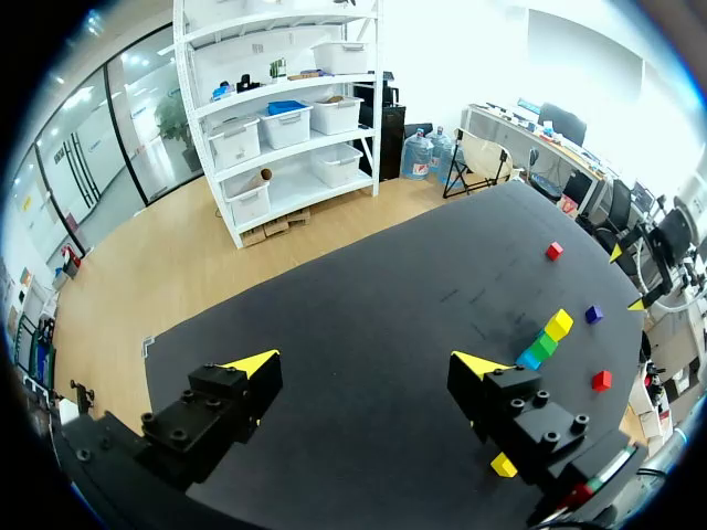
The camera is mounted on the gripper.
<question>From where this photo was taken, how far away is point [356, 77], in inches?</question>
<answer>The camera is 40.8 inches from point [356, 77].</answer>
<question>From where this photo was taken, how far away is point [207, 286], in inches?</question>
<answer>The camera is 48.9 inches from point [207, 286].</answer>
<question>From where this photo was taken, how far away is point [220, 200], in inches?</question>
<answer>The camera is 44.8 inches from point [220, 200].</answer>
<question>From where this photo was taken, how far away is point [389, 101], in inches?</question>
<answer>The camera is 59.7 inches from point [389, 101].</answer>
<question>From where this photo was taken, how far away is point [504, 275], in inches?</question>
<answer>The camera is 15.5 inches from point [504, 275].</answer>
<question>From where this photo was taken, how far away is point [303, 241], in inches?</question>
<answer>The camera is 58.7 inches from point [303, 241].</answer>
